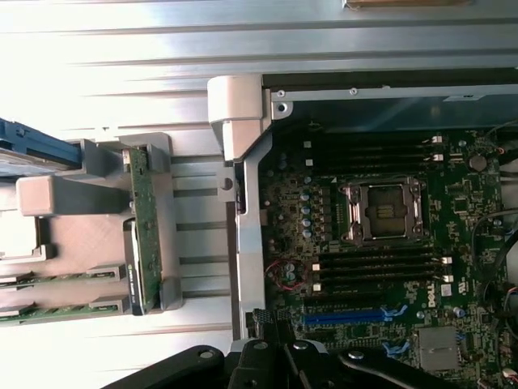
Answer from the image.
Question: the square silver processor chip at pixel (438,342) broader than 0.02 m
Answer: Yes.

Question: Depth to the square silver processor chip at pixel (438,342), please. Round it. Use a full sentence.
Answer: From where the picture was taken, the square silver processor chip at pixel (438,342) is about 0.36 m away.

